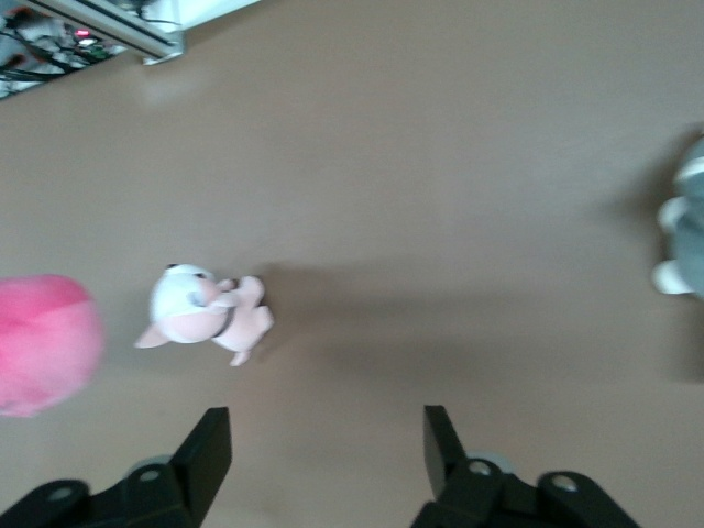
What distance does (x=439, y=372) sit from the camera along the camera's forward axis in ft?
1.999

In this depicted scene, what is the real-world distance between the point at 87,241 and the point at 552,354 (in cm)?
88.3

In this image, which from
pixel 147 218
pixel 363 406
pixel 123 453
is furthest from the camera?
pixel 123 453

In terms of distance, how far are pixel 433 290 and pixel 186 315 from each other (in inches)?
13.39

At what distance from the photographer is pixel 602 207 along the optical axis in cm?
51.1

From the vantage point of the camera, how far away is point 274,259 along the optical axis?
697mm

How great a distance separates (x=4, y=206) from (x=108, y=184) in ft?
1.132

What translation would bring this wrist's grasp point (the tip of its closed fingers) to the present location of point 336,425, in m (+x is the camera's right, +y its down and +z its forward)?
(-0.019, 0.197, 0.520)

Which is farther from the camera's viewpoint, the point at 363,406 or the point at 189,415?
the point at 189,415

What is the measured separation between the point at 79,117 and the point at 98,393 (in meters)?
0.574

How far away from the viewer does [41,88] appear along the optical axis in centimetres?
88.1

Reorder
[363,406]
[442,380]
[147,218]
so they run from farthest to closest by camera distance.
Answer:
[147,218] → [363,406] → [442,380]

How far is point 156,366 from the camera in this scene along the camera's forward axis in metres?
0.826

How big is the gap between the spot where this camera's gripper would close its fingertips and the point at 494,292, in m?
0.452

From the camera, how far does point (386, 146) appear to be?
0.606 meters

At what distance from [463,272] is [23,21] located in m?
0.883

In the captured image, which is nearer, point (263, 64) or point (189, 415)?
point (263, 64)

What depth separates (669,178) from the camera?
0.482 meters

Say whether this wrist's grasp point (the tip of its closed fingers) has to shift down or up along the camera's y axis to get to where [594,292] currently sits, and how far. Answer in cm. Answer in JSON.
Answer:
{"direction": "up", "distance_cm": 2.7}

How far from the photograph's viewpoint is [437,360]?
0.609m

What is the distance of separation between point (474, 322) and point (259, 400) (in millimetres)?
397

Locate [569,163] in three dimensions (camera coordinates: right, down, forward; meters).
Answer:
(0.264, -0.126, 0.520)

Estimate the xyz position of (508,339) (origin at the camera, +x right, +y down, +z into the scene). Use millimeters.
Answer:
(206, 99, 568)

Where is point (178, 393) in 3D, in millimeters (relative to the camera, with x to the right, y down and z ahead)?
(-337, 244, 811)

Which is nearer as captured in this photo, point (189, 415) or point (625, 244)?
point (625, 244)

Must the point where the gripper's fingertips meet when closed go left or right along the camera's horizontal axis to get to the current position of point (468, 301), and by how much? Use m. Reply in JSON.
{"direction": "right", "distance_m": 0.166}

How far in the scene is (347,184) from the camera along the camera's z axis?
2.083 ft
